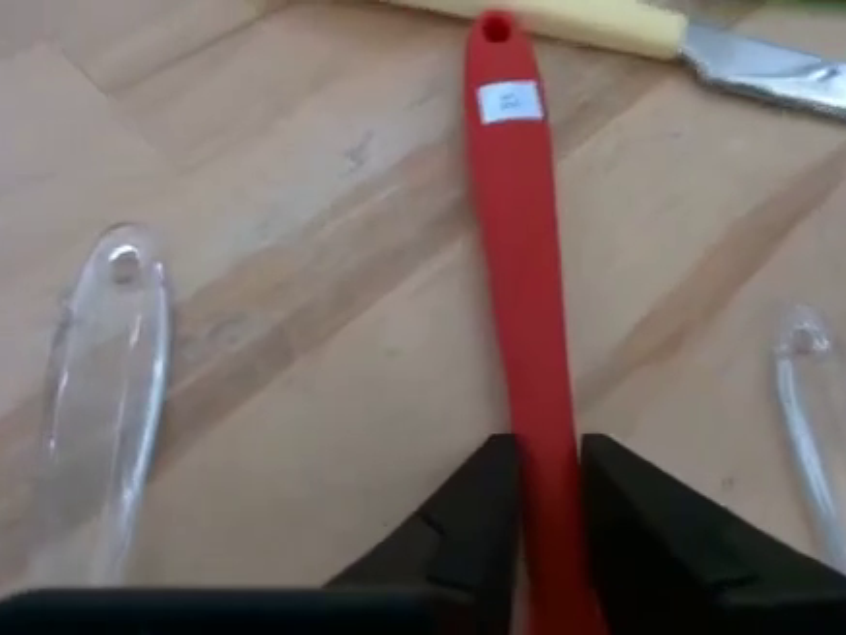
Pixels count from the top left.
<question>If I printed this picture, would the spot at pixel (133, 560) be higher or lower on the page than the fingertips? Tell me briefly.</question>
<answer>In the picture, the spot at pixel (133, 560) appears lower than the fingertips.</answer>
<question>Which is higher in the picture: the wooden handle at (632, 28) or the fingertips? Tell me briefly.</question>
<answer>In the picture, the wooden handle at (632, 28) appears higher than the fingertips.</answer>
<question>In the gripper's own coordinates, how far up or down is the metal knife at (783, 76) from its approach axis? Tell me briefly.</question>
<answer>You'd move 7 cm up.</answer>
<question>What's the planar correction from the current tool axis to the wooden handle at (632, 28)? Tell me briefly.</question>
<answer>Roughly 2 cm right and 7 cm up.</answer>
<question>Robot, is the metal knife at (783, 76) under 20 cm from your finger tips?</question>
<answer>Yes</answer>
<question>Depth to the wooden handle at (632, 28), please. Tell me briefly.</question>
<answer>14 cm or so.</answer>
